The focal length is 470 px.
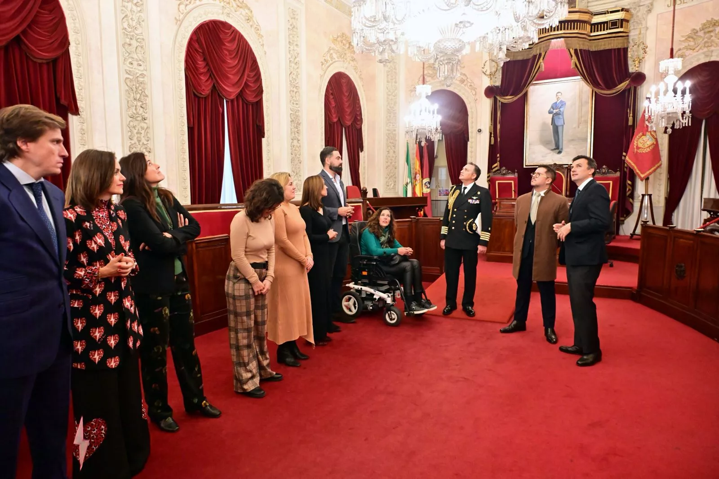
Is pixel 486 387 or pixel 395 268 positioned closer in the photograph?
pixel 486 387

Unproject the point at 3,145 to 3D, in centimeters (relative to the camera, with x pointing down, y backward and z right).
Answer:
(-31, -152, -116)

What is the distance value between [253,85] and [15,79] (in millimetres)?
3212

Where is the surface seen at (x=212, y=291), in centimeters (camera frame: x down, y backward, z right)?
(51, -459, -145)

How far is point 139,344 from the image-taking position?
2102 mm

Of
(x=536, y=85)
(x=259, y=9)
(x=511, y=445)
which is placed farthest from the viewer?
(x=536, y=85)

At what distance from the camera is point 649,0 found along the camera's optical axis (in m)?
8.62

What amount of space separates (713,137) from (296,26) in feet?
23.9

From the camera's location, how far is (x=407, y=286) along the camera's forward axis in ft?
15.6

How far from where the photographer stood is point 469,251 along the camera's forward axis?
4820 millimetres

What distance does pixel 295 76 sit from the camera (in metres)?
7.50

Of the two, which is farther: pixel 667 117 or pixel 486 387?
pixel 667 117

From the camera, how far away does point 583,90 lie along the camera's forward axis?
938cm

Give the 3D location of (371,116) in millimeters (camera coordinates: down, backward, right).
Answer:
(-2642, -10023, 256)

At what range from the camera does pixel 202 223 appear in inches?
219

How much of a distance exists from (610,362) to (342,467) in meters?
2.49

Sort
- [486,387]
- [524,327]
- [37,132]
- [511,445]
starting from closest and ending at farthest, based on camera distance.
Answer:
[37,132] < [511,445] < [486,387] < [524,327]

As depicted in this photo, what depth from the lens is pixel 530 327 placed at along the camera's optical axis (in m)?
4.55

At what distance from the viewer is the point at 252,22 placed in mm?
6621

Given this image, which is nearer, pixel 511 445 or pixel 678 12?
pixel 511 445

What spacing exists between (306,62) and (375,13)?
3897 mm

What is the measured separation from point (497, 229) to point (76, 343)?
7.01 metres

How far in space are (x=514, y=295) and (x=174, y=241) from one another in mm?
4345
